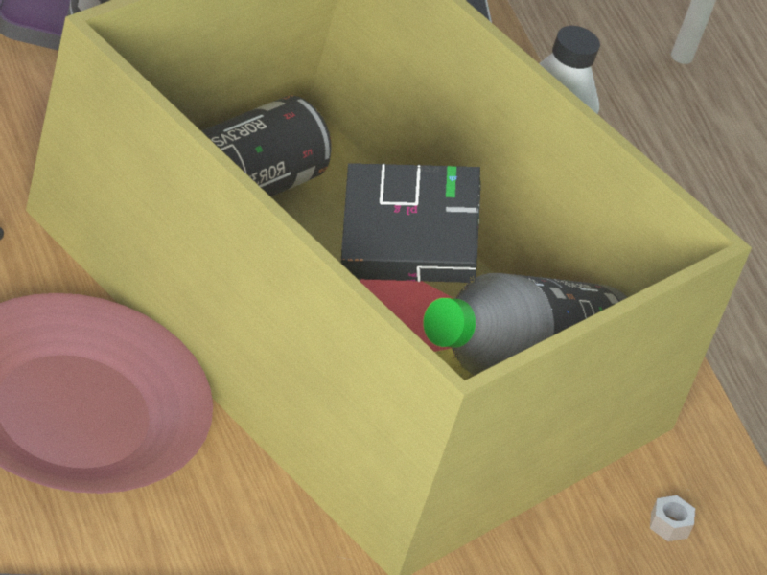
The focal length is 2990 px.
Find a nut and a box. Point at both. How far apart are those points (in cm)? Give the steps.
Nut: at (676, 512), depth: about 194.6 cm
Box: at (411, 222), depth: about 186.2 cm
Difference across the image: about 25.5 cm
Depth difference = 194.6 - 186.2 = 8.4 cm
Distance = sqrt(difference across the image^2 + depth difference^2) = sqrt(25.5^2 + 8.4^2) = 26.8 cm
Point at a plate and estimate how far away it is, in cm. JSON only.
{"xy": [96, 395], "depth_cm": 190.2}
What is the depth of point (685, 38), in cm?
370.4
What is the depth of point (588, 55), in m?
2.00
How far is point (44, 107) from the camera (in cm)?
209.6
